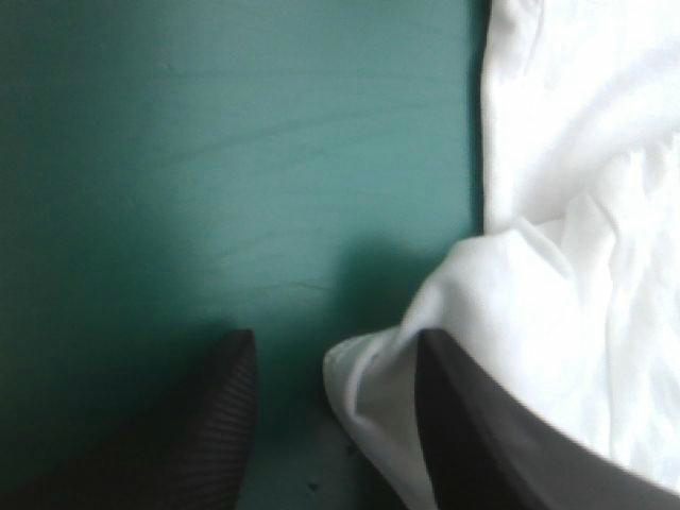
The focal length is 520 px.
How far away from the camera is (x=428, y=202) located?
0.489 ft

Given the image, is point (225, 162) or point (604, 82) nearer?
point (225, 162)

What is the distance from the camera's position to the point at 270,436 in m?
0.130

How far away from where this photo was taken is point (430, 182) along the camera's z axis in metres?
0.150

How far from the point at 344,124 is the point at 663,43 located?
0.410 ft

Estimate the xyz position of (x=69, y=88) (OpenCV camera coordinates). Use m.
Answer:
(-0.060, -0.032, 0.119)

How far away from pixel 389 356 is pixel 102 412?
67 mm

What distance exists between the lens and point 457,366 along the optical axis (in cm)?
9.7

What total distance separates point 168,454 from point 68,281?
62 mm

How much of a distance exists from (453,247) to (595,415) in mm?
71

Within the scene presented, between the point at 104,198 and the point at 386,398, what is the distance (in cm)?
8.3

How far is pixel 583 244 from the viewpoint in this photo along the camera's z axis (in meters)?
0.162

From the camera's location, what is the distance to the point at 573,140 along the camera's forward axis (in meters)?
0.169

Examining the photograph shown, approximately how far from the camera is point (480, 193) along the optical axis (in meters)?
0.156

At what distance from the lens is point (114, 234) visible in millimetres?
120

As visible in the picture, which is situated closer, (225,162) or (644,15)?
(225,162)

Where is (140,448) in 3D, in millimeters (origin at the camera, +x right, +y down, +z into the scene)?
(-26, 30, 72)

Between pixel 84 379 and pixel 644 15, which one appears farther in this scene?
pixel 644 15

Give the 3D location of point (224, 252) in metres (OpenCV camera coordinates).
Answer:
(-0.027, 0.006, 0.129)

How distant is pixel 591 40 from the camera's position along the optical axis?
0.173 metres

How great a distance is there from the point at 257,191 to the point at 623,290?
12.3 centimetres
